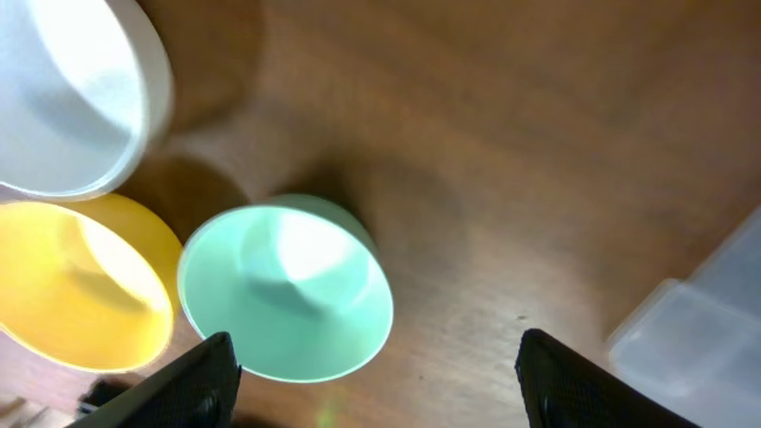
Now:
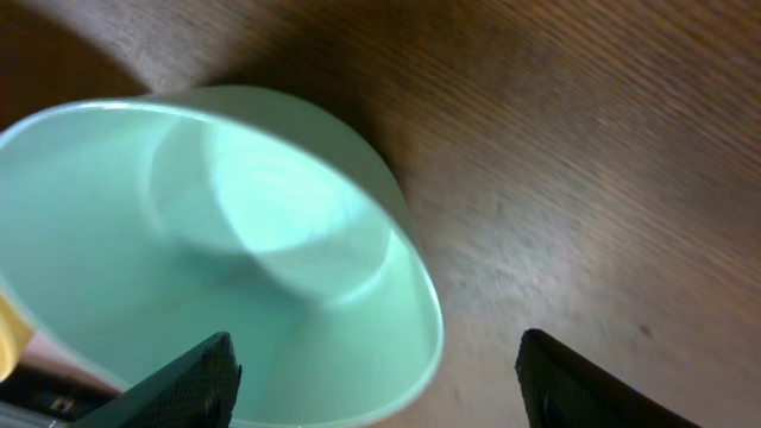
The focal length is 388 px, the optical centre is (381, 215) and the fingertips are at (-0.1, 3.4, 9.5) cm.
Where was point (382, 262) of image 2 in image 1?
[366, 283]
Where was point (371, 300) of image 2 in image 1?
[359, 307]
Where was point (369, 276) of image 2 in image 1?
[358, 292]
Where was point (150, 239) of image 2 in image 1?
[234, 276]
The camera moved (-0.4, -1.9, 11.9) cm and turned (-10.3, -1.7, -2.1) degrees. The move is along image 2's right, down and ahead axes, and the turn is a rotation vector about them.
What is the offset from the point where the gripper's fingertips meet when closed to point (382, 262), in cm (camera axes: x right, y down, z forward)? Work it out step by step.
Match in image 1: (366, 283)
Lens distortion: small
Without the rotation = (366, 283) rotated by (10.3, 1.7, 2.1) degrees = (377, 212)
Disparity in y = 212 - 262 = -50 px
Pixels from centre = 212 - 215 = -3 px
Depth = (focal length × move down - pixels from centre × move ahead) / disparity = (388 × (-1.9) - (-3) × 11.9) / (-50) = (-737.2 - (-35.7)) / (-50) = -701.5 / (-50) = 14.0 cm
Right of the camera = (x - centre x) × depth / focal length = (382 - 381) × 14.0 / 388 = 0.0 cm
Down from the camera = (y - centre y) × depth / focal length = (262 - 215) × 14.0 / 388 = 1.7 cm
Offset = (right, down, depth) - fingertips = (0.0, 1.7, 14.0) - (-0.1, 3.4, 9.5) = (0.1, -1.7, 4.5) cm
If I closed now, would that point be between the fingertips? no
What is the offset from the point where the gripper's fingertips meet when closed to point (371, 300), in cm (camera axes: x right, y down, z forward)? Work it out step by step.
Match in image 1: (359, 307)
Lens distortion: small
Without the rotation = (359, 307) rotated by (10.3, 1.7, 2.1) degrees = (369, 235)
Disparity in y = 235 - 300 = -65 px
Pixels from centre = 235 - 215 = 20 px
Depth = (focal length × move down - pixels from centre × move ahead) / disparity = (388 × (-1.9) - 20 × 11.9) / (-65) = (-737.2 - 238) / (-65) = -975.2 / (-65) = 15.0 cm
Right of the camera = (x - centre x) × depth / focal length = (371 - 381) × 15.0 / 388 = -0.4 cm
Down from the camera = (y - centre y) × depth / focal length = (300 - 215) × 15.0 / 388 = 3.3 cm
Offset = (right, down, depth) - fingertips = (-0.4, 3.3, 15.0) - (-0.1, 3.4, 9.5) = (-0.3, -0.1, 5.5) cm
If I closed now, would that point be between the fingertips? no
